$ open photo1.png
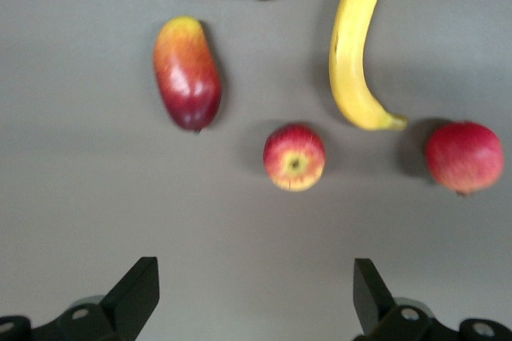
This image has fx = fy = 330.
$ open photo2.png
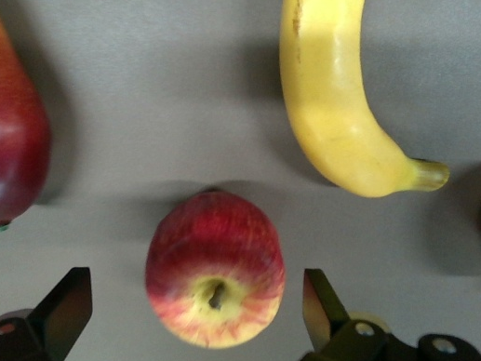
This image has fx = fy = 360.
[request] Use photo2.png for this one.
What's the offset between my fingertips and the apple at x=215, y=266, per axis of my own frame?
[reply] 0.008 m to the right, 0.012 m up and 0.004 m back from the fingertips.
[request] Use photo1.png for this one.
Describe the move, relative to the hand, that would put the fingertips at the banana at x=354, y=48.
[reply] 0.091 m to the right, 0.152 m up and 0.195 m forward.
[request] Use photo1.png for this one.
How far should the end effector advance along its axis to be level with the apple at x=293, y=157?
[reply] Something like 0.194 m.
